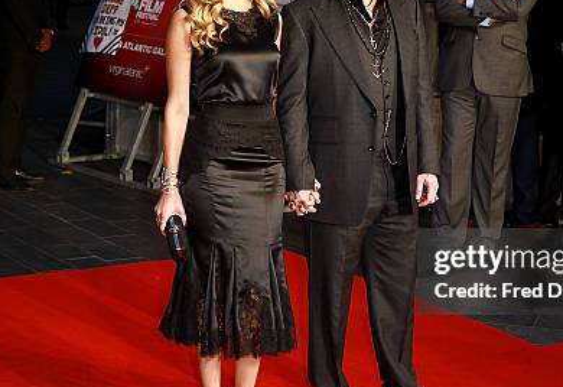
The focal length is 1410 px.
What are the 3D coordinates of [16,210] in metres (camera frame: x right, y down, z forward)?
(-1.64, 0.10, 8.77)

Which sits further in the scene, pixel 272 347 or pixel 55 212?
pixel 55 212

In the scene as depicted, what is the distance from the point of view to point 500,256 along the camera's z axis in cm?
767

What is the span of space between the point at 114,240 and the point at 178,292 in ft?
11.0

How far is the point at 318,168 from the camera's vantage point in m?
4.89

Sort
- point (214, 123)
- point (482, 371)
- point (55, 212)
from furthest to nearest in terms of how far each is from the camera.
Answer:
point (55, 212) > point (482, 371) > point (214, 123)

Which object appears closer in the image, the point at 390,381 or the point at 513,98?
the point at 390,381

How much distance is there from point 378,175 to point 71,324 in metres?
2.07

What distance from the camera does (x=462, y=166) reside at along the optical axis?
302 inches

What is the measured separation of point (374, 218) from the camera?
4.94 meters

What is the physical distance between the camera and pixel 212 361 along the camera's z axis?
4.72 metres

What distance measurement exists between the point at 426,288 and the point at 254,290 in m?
2.57

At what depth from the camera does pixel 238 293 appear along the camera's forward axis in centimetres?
465

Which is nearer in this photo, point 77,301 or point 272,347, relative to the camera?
point 272,347

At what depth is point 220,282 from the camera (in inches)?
183

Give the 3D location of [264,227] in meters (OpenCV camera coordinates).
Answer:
(-0.05, 0.11, 4.68)

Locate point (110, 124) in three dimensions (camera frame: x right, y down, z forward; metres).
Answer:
(-1.26, -0.51, 10.44)

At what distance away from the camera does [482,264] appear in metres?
7.52

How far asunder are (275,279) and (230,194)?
334mm

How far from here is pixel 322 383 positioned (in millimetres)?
4952

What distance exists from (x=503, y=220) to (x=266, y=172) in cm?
362

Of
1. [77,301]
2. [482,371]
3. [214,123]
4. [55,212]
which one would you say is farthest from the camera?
[55,212]

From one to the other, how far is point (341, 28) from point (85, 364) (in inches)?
73.6
